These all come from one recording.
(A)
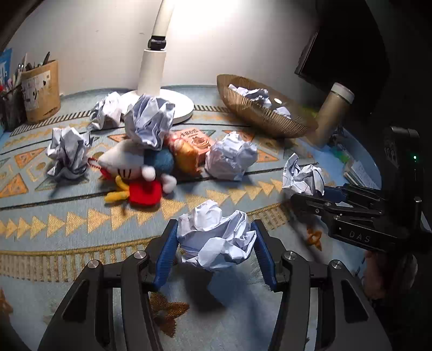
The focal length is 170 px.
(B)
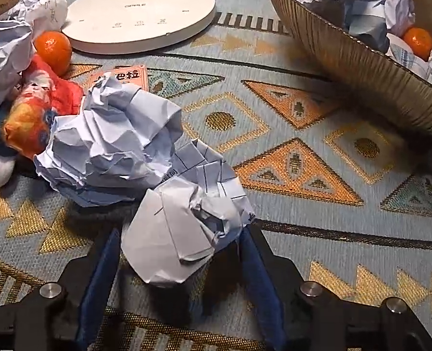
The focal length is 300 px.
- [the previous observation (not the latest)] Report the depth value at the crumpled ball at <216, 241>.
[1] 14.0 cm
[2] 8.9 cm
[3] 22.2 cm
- [2] 8.9 cm
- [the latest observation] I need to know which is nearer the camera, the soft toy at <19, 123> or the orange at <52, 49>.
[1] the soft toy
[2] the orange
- [1] the soft toy
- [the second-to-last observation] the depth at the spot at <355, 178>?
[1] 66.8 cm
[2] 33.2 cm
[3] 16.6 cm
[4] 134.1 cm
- [2] 33.2 cm
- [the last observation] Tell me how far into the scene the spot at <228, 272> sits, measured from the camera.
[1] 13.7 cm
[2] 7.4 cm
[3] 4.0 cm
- [1] 13.7 cm
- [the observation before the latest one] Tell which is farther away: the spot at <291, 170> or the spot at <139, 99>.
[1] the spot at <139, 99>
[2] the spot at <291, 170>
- [2] the spot at <291, 170>
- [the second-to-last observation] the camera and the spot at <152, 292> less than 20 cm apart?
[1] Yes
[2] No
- [1] Yes
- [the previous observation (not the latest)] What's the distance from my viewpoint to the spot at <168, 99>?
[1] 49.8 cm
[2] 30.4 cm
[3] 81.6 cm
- [2] 30.4 cm
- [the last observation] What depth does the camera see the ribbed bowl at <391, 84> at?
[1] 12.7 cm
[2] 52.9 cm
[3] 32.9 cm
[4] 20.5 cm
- [1] 12.7 cm
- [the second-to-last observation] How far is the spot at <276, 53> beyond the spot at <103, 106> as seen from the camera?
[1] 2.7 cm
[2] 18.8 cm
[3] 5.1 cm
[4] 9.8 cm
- [2] 18.8 cm
